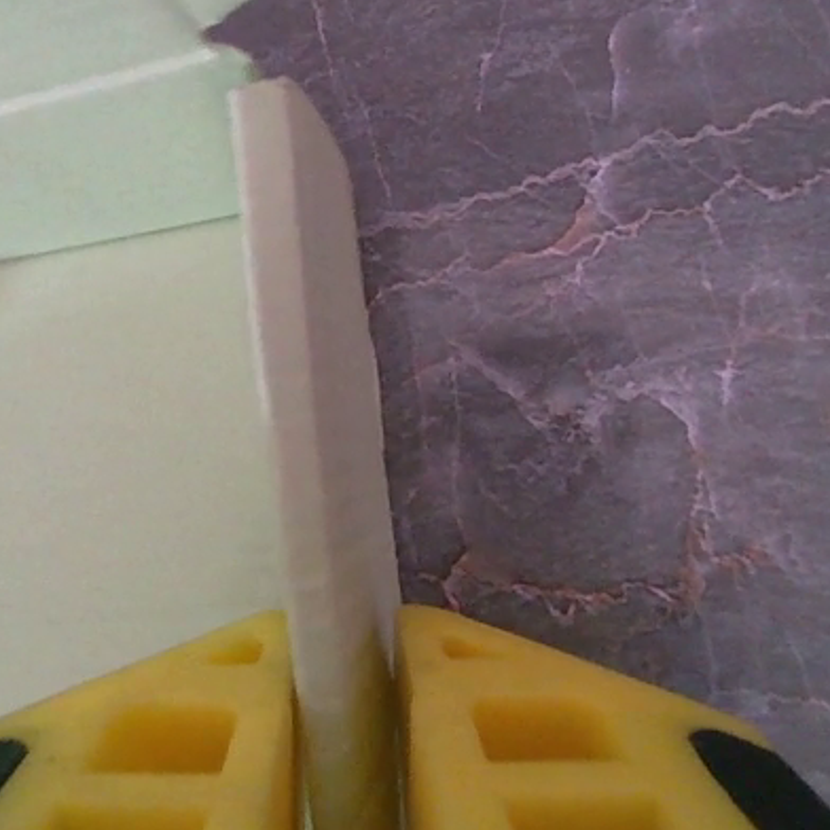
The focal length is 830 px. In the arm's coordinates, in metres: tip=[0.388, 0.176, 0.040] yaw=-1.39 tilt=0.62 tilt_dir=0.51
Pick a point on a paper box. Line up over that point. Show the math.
Paper box: pixel (320, 445)
Spot straight below the gripper: (350, 643)
Error right in the image: about 0.003 m
Error up in the image: about 0.022 m
Image right, in the arm's axes = (cos(yaw), sin(yaw)) = (cos(-1.39), sin(-1.39)) = (0.180, -0.984)
Image up, in the arm's axes = (-sin(yaw), cos(yaw)) = (0.984, 0.180)
Move = error right * image right + error up * image up = 0.003 * (0.180, -0.984) + 0.022 * (0.984, 0.180) = (0.022, 0.001) m
New position = tip + move = (0.388, 0.176) + (0.022, 0.001) = (0.410, 0.177) m
Distance to move = sqrt(0.022^2 + 0.001^2) = 0.022 m
Lined up to begin with (within 0.02 m)? 0.022 >= 0.02, so no
